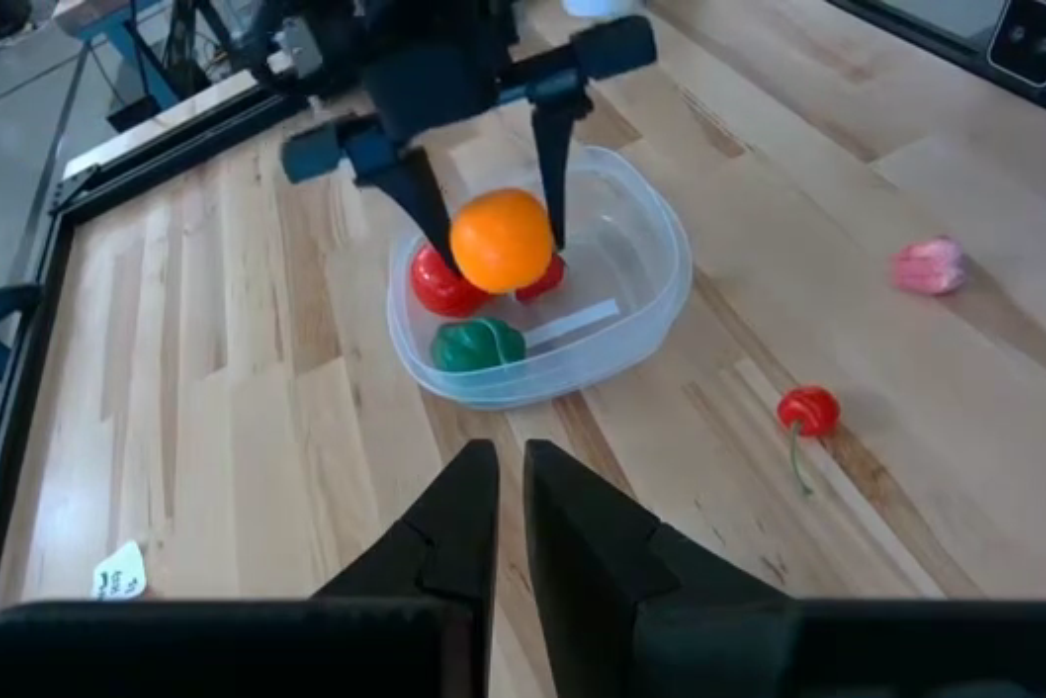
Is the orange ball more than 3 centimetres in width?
yes
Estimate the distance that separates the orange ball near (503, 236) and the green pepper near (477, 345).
about 6.9 centimetres
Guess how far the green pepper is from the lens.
about 35.7 centimetres
